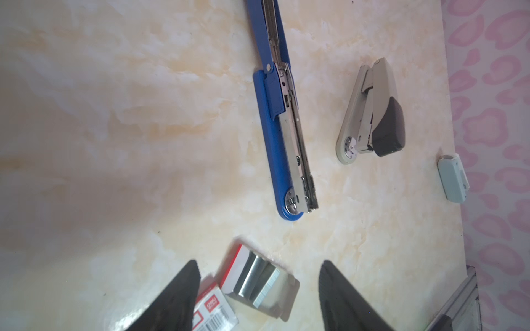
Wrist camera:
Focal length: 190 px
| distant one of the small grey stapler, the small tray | the small grey stapler |
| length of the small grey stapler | 4.3 inches |
